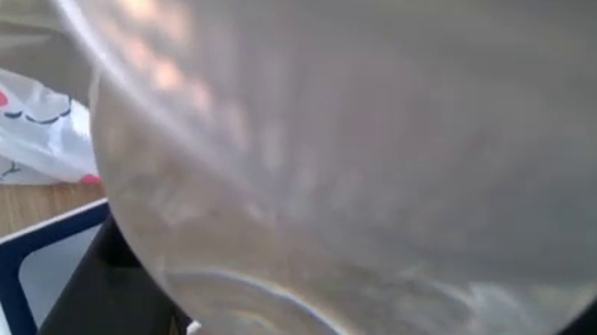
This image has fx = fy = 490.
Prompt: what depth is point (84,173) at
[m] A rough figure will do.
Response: Around 0.31 m.

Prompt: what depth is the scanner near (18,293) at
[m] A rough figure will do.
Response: Around 0.25 m.

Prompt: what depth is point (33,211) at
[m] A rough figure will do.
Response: Around 0.33 m.

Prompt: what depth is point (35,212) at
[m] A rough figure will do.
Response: Around 0.33 m.

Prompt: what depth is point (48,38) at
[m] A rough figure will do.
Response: Around 0.38 m.

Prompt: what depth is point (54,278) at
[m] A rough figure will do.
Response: Around 0.26 m.

